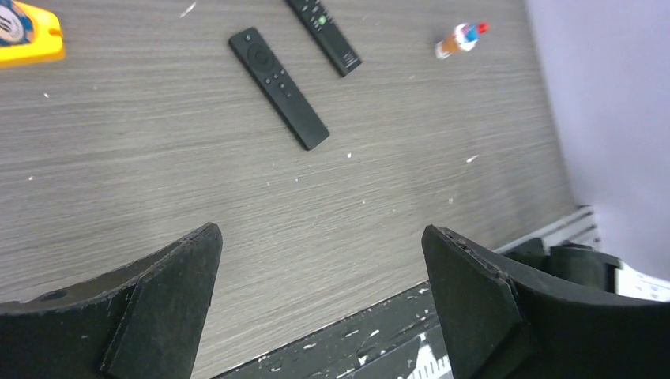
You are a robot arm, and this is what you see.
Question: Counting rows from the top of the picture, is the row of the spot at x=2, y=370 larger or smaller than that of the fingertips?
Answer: larger

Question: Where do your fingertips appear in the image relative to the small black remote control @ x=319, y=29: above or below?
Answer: below

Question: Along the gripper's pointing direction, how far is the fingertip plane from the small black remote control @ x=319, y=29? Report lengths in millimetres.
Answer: about 342 millimetres

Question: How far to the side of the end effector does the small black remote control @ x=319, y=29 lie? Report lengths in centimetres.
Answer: left by 1.4 centimetres

